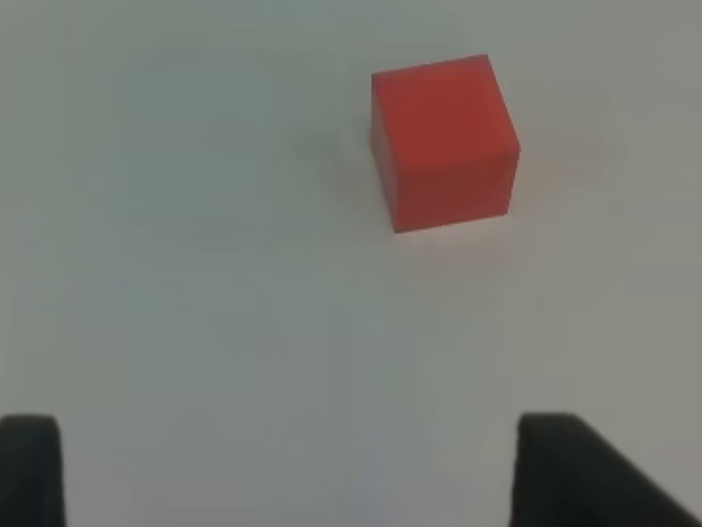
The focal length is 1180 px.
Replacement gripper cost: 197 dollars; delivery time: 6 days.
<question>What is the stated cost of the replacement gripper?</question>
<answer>The stated cost of the replacement gripper is 197 dollars.</answer>
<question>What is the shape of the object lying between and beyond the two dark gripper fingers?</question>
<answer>The object is shaped like a cube.</answer>
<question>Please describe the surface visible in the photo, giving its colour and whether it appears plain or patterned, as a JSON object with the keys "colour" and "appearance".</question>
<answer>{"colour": "light grey", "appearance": "plain"}</answer>
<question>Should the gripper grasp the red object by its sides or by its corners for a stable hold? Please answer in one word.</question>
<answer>Sides</answer>
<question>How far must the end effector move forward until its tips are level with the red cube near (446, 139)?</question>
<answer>23.5 cm</answer>
